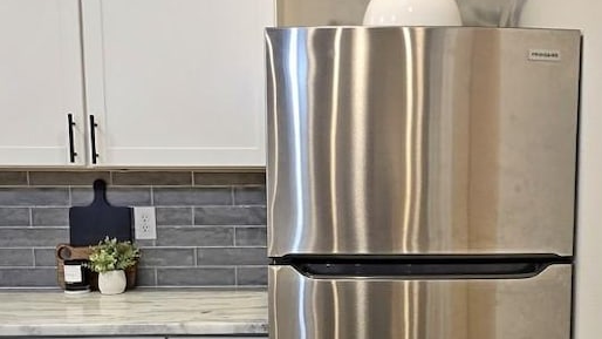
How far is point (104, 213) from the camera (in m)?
2.45
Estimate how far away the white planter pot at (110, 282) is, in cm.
234.4
